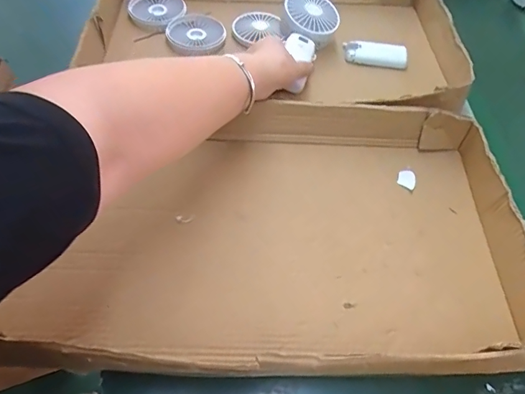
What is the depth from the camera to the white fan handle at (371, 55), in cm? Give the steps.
Edge pixels: (344, 51), (407, 58)
Physical size parallel to the image plane ≈ 9.9 cm
Apparent size = √((407 − 344)² + (58 − 51)²) = 63 px
Focal length ≈ 400 px
Distance from the camera = focal length × physical size ÷ apparent size = 400 × 9.9 ÷ 63 = 62.9 cm
